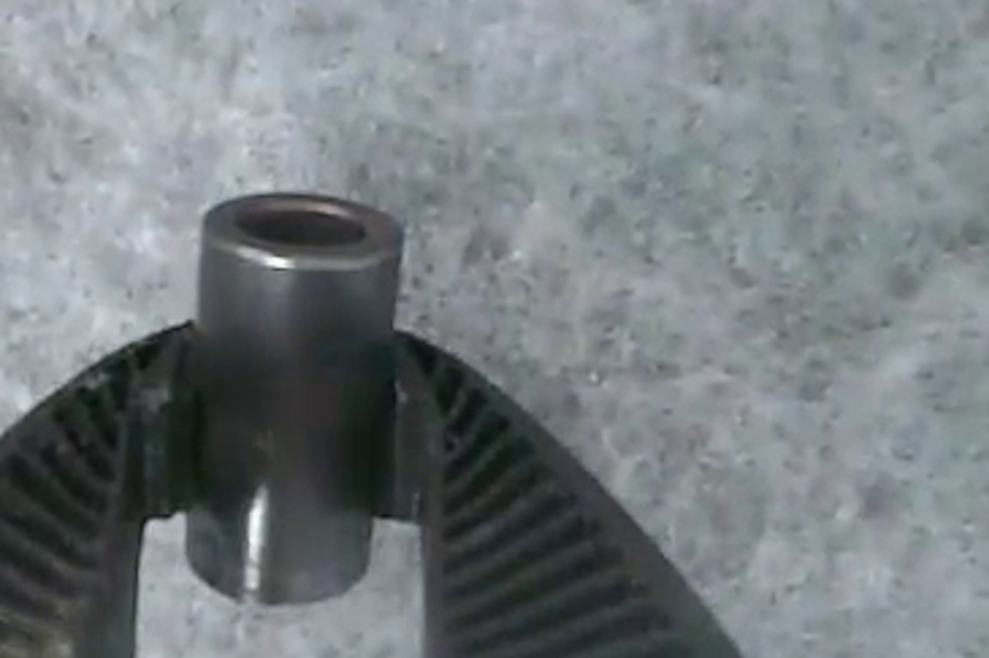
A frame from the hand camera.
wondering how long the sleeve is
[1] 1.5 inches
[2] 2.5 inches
1
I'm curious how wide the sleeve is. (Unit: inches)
0.8 inches
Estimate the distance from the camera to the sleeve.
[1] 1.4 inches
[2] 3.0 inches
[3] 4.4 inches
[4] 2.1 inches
3
